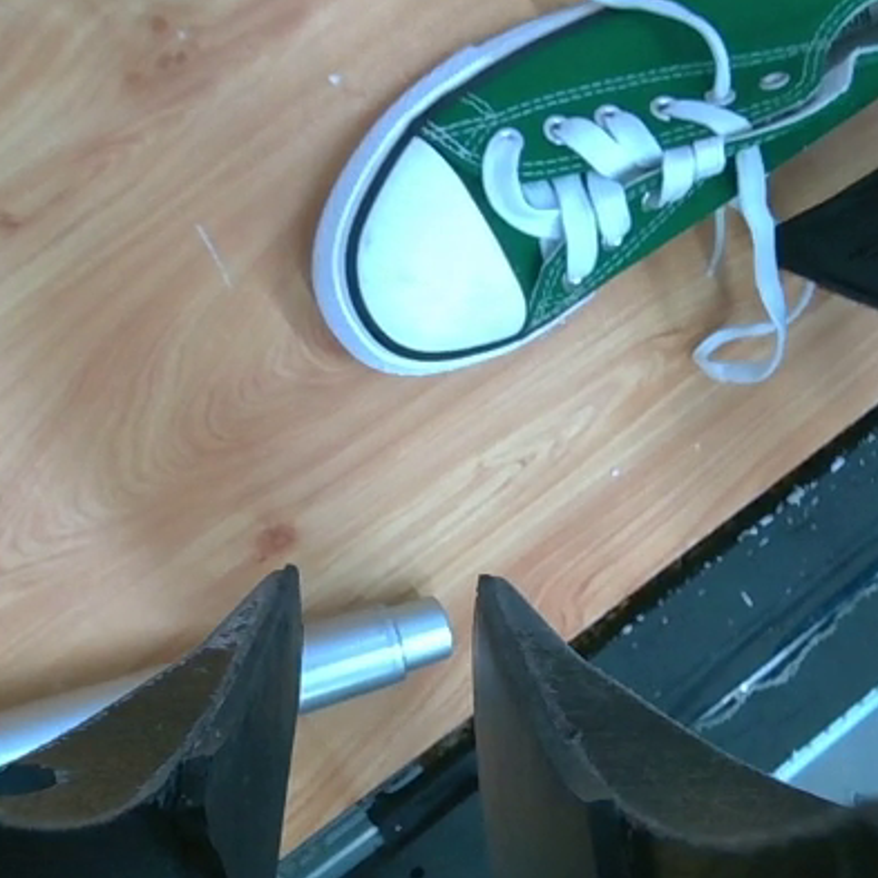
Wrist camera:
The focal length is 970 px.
**Question:** Width of the white toe cap @ column 439, row 287 please. I need it in centimetres. Format: JSON
**Answer:** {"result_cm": 4.5}

**Question:** For this image, determine the depth of the white toe cap @ column 439, row 287. I need it in centimetres. Format: JSON
**Answer:** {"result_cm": 30.6}

**Question:** What's the distance to the green shoe @ column 611, row 121 from the camera position (centimetres)? Format: JSON
**Answer:** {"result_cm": 30.3}

